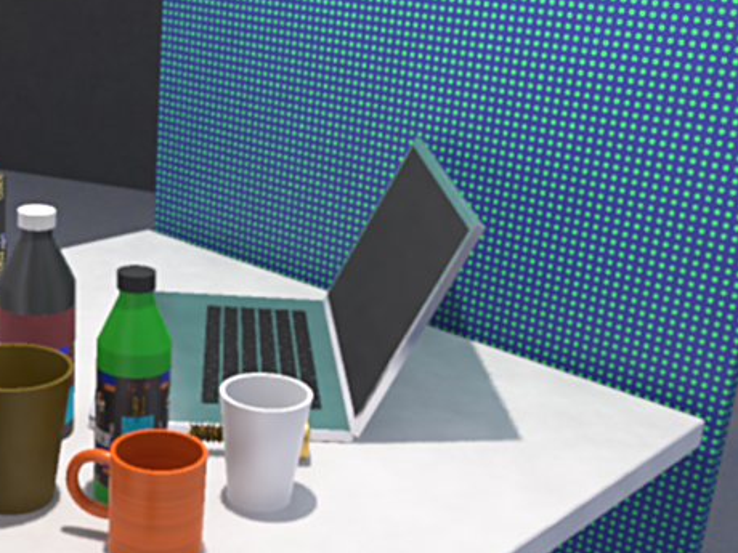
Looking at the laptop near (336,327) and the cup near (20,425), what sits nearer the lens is the cup.
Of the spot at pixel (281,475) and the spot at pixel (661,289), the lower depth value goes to the spot at pixel (281,475).
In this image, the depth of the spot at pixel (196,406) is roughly 107.5 centimeters.
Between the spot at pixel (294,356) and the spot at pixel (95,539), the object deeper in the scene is the spot at pixel (294,356).
